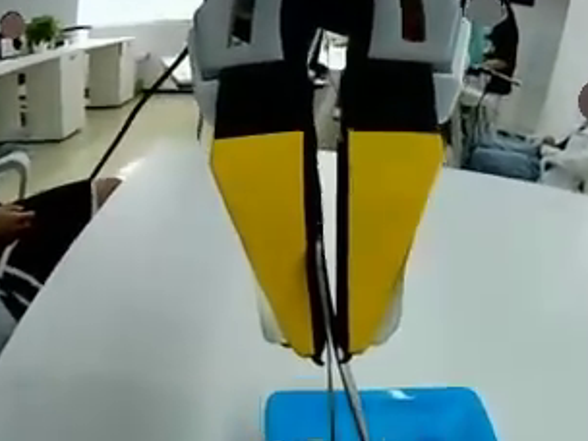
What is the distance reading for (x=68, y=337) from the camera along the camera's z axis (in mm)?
281

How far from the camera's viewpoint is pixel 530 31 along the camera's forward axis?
11.449 feet

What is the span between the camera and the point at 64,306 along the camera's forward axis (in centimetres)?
31.2

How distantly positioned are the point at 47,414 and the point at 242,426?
0.14 m

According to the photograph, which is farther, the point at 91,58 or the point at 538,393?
the point at 91,58

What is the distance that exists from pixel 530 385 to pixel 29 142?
3693mm

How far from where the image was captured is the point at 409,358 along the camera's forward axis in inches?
11.63

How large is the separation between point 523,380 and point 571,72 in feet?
13.80

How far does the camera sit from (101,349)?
10.89 inches

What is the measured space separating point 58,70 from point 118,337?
3228 millimetres

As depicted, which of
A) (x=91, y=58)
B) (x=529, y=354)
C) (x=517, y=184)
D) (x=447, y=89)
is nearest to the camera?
(x=447, y=89)

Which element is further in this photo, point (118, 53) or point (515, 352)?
point (118, 53)

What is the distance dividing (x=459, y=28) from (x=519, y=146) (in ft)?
7.95

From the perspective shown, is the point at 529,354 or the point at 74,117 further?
the point at 74,117

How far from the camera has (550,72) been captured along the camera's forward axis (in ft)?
11.85

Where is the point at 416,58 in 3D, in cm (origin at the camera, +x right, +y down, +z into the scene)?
(2.9, -4.1, 9.3)

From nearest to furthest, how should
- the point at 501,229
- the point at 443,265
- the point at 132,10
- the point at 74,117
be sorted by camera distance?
the point at 443,265 < the point at 501,229 < the point at 74,117 < the point at 132,10

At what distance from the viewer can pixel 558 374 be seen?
279mm

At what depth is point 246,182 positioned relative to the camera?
88 millimetres

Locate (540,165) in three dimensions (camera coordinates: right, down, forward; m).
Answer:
(1.265, -0.319, 1.839)

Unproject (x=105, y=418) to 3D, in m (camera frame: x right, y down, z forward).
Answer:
(-0.128, 0.123, 0.223)

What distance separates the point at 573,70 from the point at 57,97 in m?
4.65

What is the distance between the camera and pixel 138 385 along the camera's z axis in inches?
9.91
